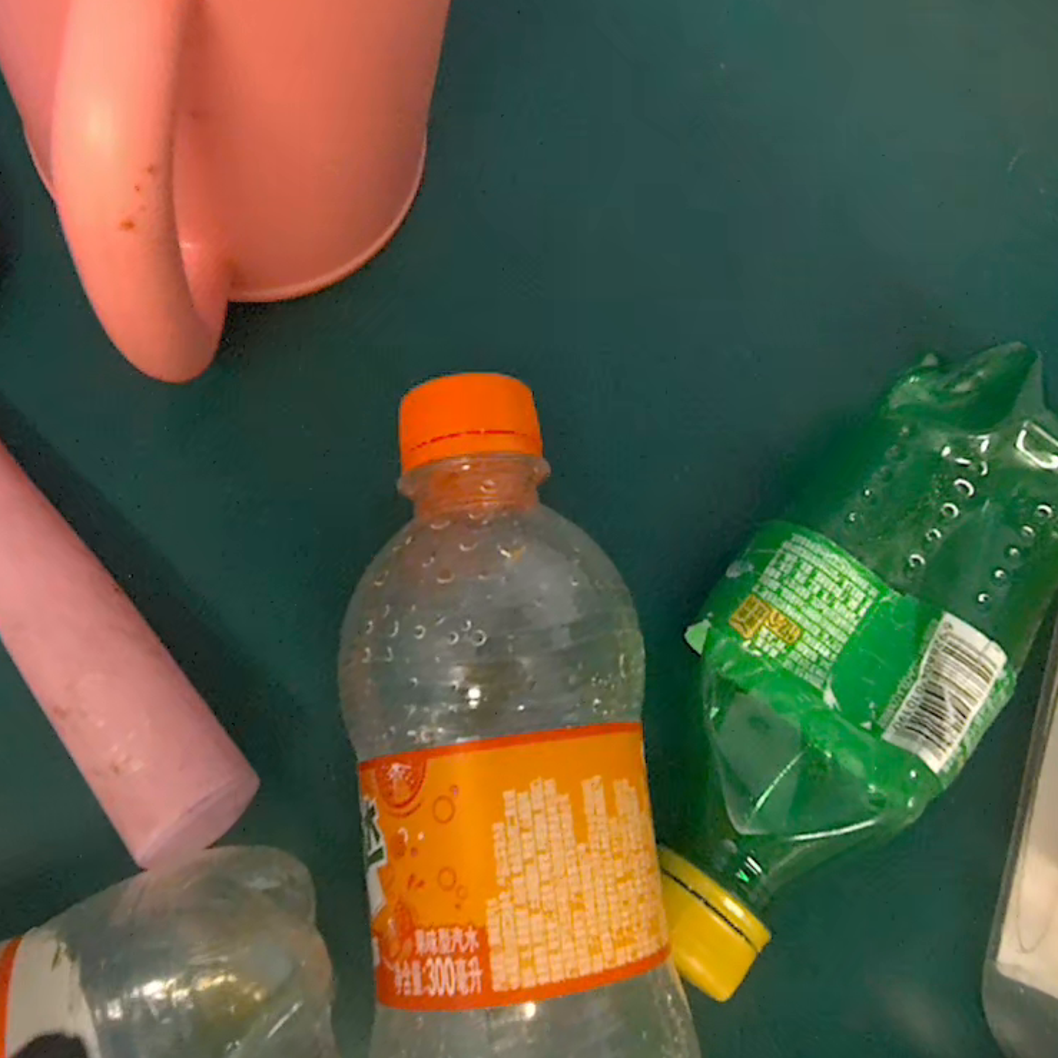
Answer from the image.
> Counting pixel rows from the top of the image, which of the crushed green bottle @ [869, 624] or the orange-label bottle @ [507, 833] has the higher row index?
the orange-label bottle
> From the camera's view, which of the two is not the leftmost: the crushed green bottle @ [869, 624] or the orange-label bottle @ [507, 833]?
the crushed green bottle
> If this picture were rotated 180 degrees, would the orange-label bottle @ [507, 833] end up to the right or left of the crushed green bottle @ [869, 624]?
right
